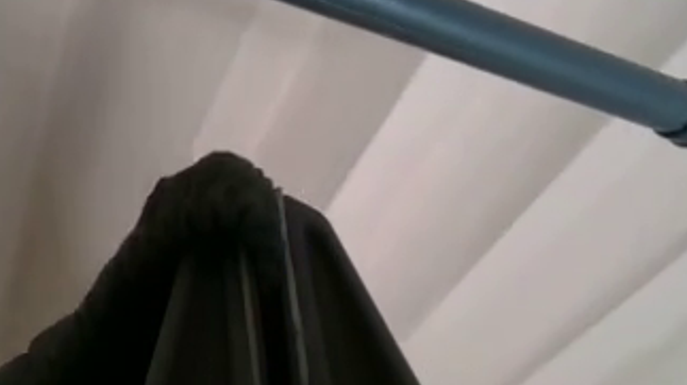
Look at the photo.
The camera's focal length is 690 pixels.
Question: depth of point x=24, y=258
Use centimeters. Format: JSON
Answer: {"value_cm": 64.8}

Question: Give me the depth of point x=252, y=186. Use centimeters. Format: JSON
Answer: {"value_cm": 11.3}

Question: Estimate the extra distance from the camera to point x=496, y=324 compared with point x=69, y=271. Use centimeters. Format: JSON
Answer: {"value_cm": 16.3}

Question: What depth does the camera see point x=641, y=283 at in centimeters? Format: JSON
Answer: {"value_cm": 81.2}

Question: Taking 70 cm as the threshold, is point x=41, y=35 beyond it from the camera? Format: JSON
Answer: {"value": false}

Question: What's the depth of point x=560, y=218 in this frame in centimeters? Format: JSON
Answer: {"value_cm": 71.1}

